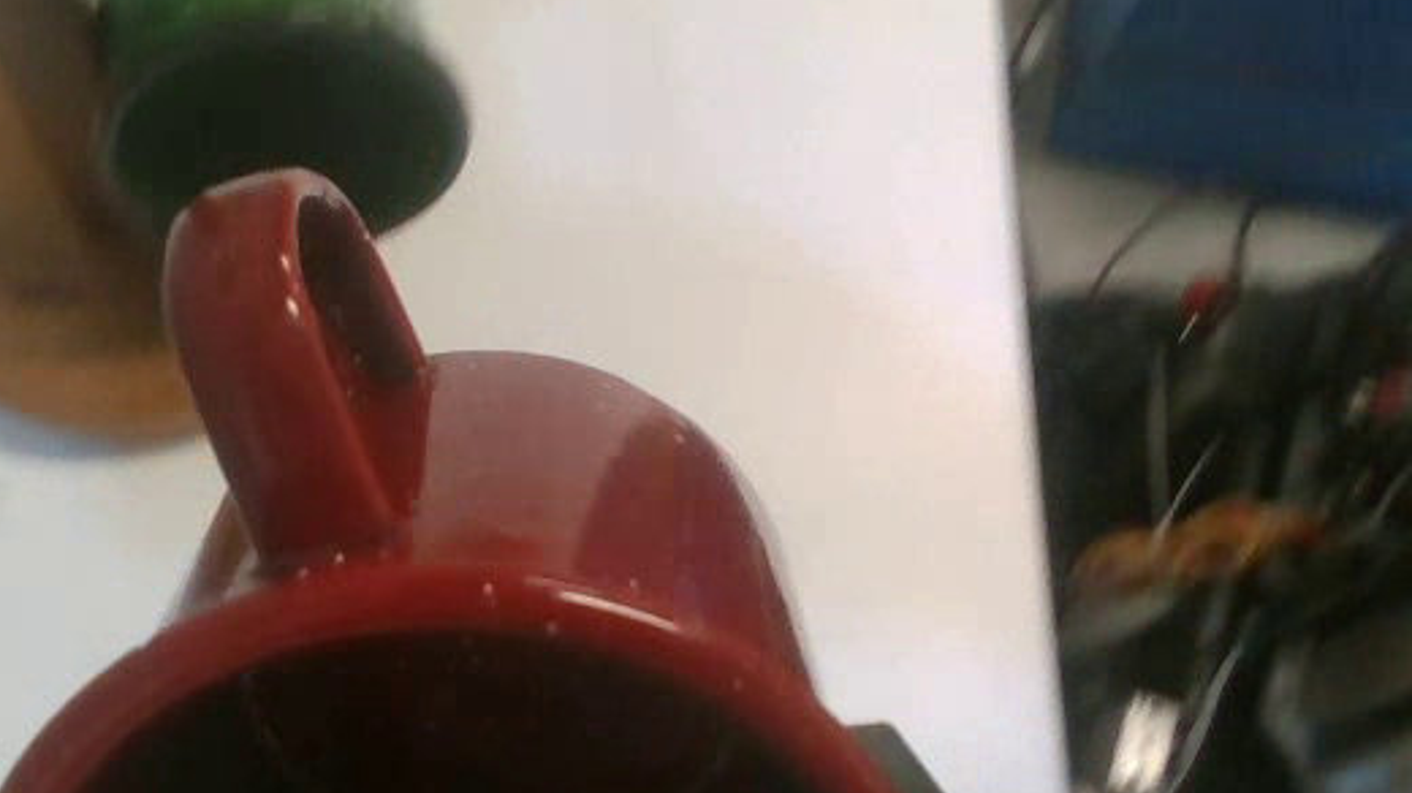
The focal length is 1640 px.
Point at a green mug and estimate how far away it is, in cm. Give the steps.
Location: (256, 12)
Opposite edges: (104, 61), (435, 61)
Apparent span = 435 - 104 = 331 px
Real span: about 7.6 cm
Distance from the camera = focal length * real span / apparent span = 1640 * 7.6 / 331 = 37.7 cm
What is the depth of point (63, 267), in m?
0.49
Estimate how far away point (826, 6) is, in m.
0.53
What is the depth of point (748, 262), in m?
0.50
